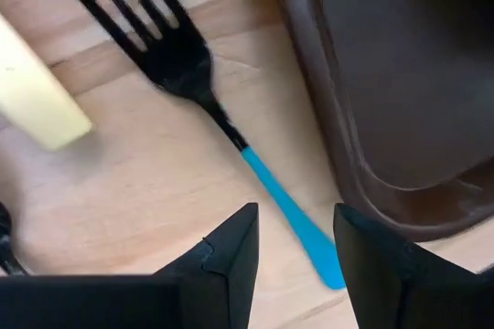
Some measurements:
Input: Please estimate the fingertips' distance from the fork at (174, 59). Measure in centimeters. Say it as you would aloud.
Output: Eight centimetres
